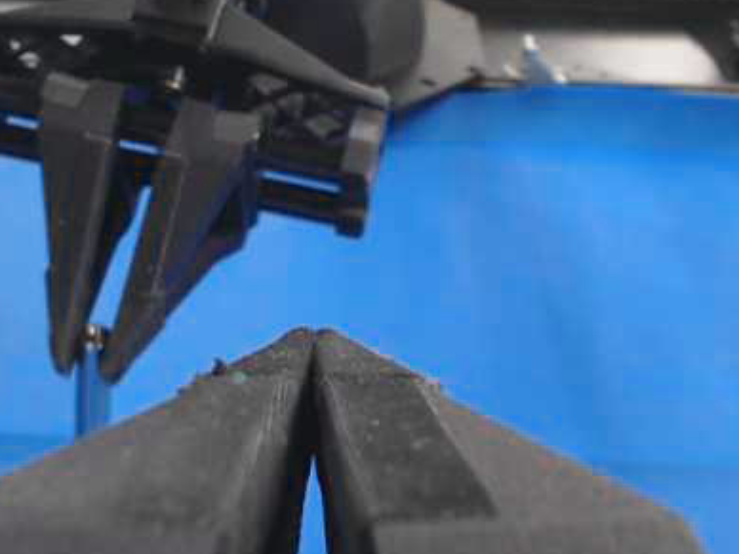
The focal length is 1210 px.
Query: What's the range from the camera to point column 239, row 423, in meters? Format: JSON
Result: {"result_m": 0.084}
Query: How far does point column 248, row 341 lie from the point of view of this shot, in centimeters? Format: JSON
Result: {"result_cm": 56.6}
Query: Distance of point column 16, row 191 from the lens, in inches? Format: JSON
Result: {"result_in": 25.9}
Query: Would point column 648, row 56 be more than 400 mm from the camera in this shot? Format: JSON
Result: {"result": true}
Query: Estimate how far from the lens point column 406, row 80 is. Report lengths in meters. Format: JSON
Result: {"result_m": 0.769}
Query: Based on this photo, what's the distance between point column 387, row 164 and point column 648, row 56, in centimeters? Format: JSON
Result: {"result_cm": 25.4}
